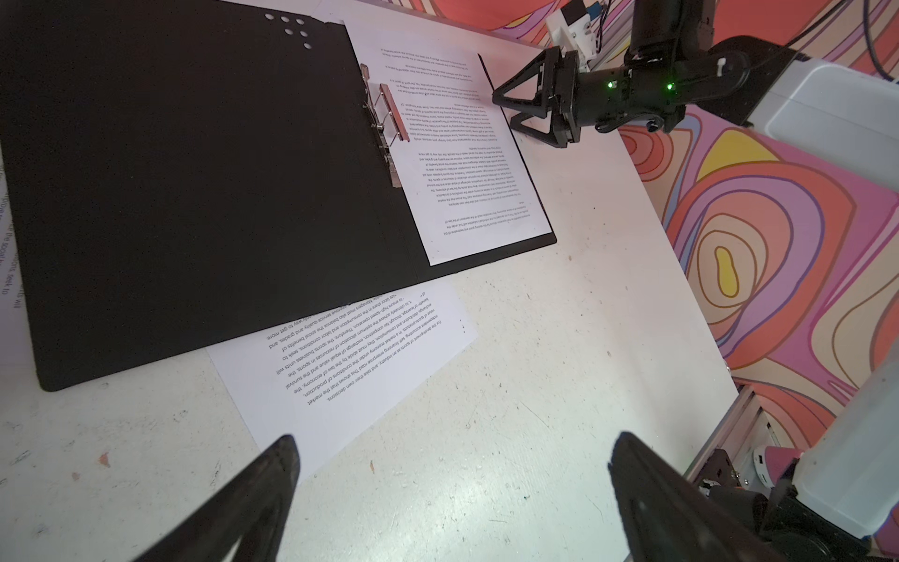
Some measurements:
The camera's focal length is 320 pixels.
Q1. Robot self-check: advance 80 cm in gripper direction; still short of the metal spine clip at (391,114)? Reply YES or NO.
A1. NO

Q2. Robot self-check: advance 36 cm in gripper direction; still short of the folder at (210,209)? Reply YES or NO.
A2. NO

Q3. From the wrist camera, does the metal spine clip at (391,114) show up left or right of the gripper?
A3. Left

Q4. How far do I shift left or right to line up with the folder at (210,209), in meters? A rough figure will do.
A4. 0.19 m left

